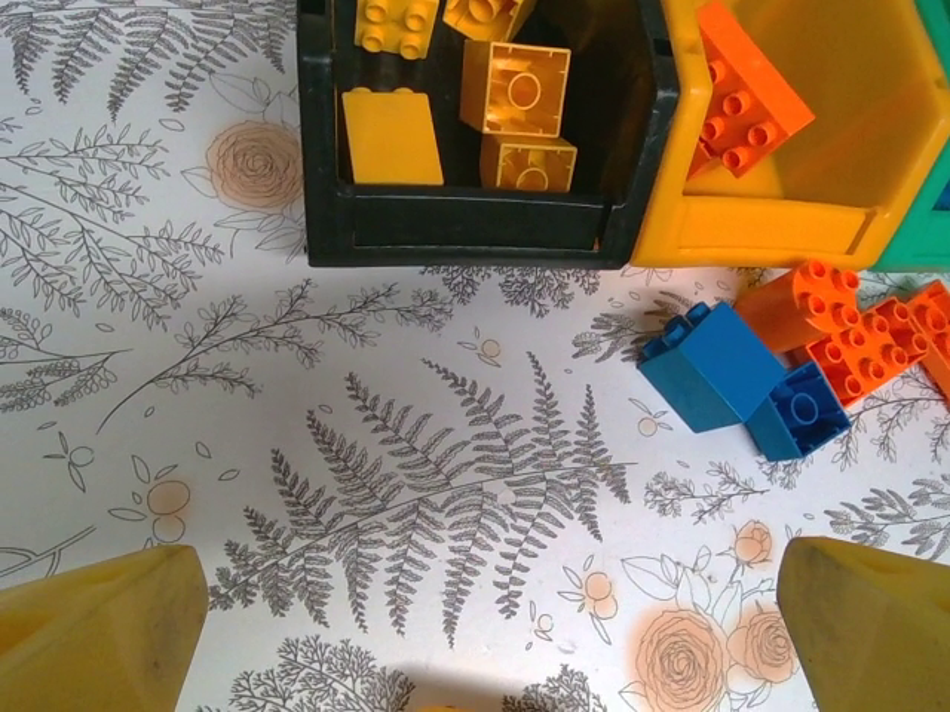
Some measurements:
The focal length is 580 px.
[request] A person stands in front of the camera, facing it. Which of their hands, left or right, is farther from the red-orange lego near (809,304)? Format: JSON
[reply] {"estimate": "right"}
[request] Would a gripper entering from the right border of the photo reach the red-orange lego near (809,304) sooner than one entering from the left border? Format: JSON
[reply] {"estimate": "yes"}
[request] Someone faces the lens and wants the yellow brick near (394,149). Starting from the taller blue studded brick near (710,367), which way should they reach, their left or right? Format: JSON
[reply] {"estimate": "right"}
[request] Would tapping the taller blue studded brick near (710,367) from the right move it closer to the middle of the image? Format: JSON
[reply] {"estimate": "yes"}
